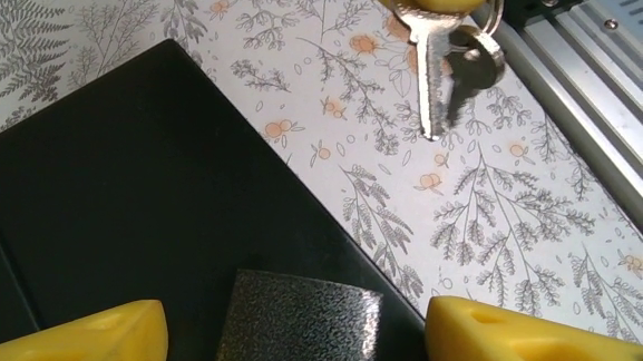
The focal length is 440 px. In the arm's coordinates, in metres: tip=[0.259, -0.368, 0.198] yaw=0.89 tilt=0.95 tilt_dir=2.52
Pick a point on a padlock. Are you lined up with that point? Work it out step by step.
Padlock: at (295, 345)
Spot straight below the gripper: (298, 317)
Gap right in the picture ≈ -0.001 m
Gap up in the picture ≈ -0.006 m
Picture right, in the arm's axes = (cos(yaw), sin(yaw)) = (cos(0.89), sin(0.89)) = (0.629, 0.777)
Picture up, in the arm's axes = (-sin(yaw), cos(yaw)) = (-0.777, 0.629)
Move = gap right × picture right + gap up × picture up = -0.001 × (0.629, 0.777) + (-0.006) × (-0.777, 0.629) = (0.004, -0.005) m
Goal = tip + move = (0.259, -0.368) + (0.004, -0.005) = (0.263, -0.373) m
Distance to move = √(0.004² + (-0.005)²) = 0.006 m
Lined up (within 0.02 m)? 0.006 < 0.02, so yes
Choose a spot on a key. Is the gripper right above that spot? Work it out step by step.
Key: at (427, 90)
Spot straight below the gripper: (298, 317)
Gap right in the picture ≈ 0.027 m
Gap up in the picture ≈ 0.036 m
Picture right, in the arm's axes = (cos(yaw), sin(yaw)) = (cos(0.89), sin(0.89)) = (0.629, 0.777)
Picture up, in the arm's axes = (-sin(yaw), cos(yaw)) = (-0.777, 0.629)
Move = gap right × picture right + gap up × picture up = 0.027 × (0.629, 0.777) + 0.036 × (-0.777, 0.629) = (-0.011, 0.044) m
Goal = tip + move = (0.259, -0.368) + (-0.011, 0.044) = (0.248, -0.324) m
Distance to move = √((-0.011)² + 0.044²) = 0.045 m
Lined up (within 0.02 m)? 0.045 ≥ 0.02, so no
